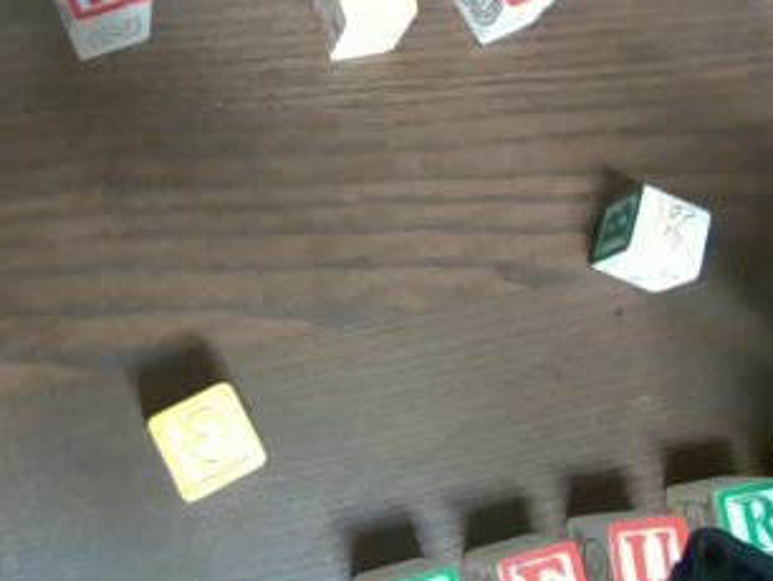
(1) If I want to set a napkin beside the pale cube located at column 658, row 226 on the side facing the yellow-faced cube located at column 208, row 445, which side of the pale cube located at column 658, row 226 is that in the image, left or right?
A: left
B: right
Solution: A
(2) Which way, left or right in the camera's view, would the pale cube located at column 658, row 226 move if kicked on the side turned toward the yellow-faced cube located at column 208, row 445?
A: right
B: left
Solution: A
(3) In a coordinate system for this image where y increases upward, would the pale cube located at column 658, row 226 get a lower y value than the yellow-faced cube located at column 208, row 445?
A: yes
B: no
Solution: B
